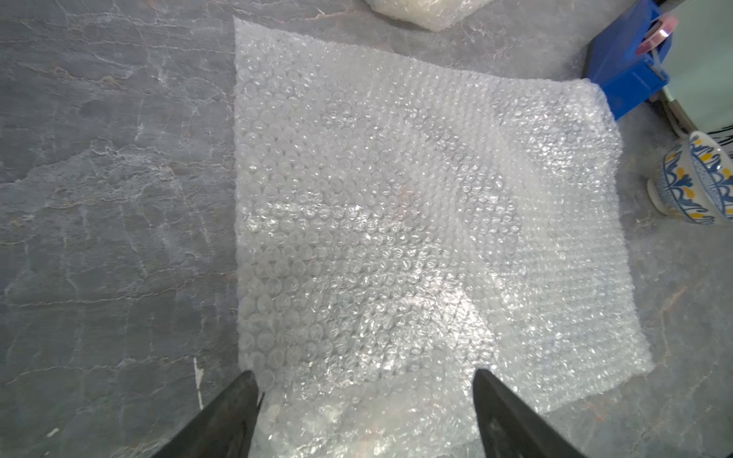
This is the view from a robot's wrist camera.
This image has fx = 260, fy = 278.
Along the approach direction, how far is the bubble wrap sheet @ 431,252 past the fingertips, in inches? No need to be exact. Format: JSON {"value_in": 4}
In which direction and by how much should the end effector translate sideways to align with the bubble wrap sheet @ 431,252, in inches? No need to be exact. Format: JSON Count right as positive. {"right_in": 2}
